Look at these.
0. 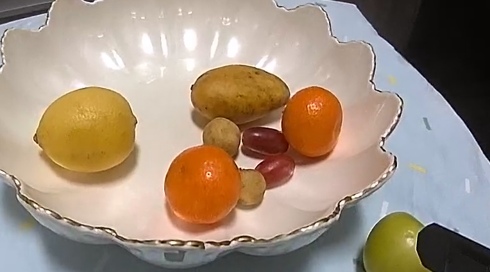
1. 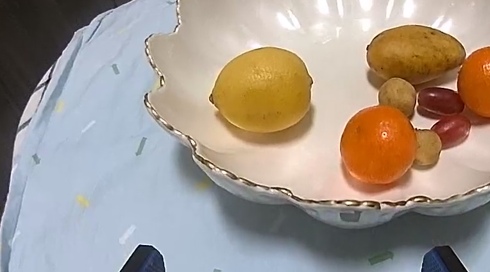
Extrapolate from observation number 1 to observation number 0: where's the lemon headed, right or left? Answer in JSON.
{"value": "left"}
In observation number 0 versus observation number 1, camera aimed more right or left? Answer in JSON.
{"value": "right"}
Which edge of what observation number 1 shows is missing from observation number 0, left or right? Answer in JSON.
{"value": "left"}
